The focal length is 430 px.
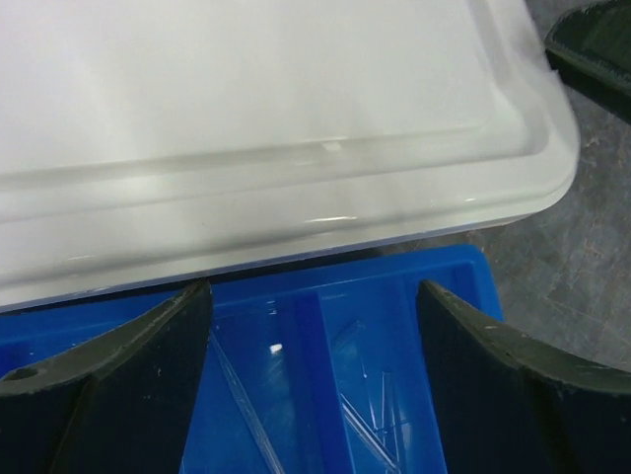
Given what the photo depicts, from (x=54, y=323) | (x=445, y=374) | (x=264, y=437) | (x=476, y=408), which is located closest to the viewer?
(x=476, y=408)

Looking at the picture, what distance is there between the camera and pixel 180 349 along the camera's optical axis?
0.116m

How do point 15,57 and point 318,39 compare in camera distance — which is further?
point 318,39

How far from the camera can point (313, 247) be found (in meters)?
0.139

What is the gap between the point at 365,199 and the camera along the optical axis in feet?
0.471

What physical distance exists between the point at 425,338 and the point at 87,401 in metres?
0.100

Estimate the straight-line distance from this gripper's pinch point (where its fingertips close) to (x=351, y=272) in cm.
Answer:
6.2

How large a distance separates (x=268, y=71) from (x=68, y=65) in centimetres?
6.4

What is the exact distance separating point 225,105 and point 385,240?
73mm

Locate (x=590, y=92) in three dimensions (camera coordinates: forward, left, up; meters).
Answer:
(0.207, -0.135, 0.071)

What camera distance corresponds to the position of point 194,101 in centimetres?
14.3

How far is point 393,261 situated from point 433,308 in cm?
8.9

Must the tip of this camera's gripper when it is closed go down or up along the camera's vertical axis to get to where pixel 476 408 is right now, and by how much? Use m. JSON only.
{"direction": "down", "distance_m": 0.019}

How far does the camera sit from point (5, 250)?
0.113m

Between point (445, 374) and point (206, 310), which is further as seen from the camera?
point (206, 310)

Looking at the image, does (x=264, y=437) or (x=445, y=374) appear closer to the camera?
(x=445, y=374)

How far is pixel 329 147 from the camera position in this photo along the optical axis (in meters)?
0.151

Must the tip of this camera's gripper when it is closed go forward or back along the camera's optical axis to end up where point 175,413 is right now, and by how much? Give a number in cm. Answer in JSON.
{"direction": "back", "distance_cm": 3.8}

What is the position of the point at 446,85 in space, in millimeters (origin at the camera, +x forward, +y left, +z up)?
(166, -51, 59)

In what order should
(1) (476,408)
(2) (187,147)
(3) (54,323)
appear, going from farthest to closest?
(3) (54,323)
(2) (187,147)
(1) (476,408)

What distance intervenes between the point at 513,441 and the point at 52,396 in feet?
0.252

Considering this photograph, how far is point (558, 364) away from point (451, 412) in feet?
0.138

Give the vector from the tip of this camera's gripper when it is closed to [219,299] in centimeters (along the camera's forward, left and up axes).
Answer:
(4.0, 4.2, -0.9)

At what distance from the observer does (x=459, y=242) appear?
0.330 m

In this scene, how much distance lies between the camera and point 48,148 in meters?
0.131

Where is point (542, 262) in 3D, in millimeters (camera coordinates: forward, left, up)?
(347, -187, -21)

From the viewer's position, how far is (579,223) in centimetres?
36.7
